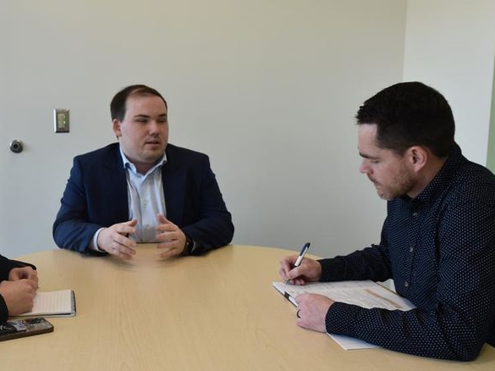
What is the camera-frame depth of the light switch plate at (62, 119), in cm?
301.6
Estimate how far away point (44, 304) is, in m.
1.475
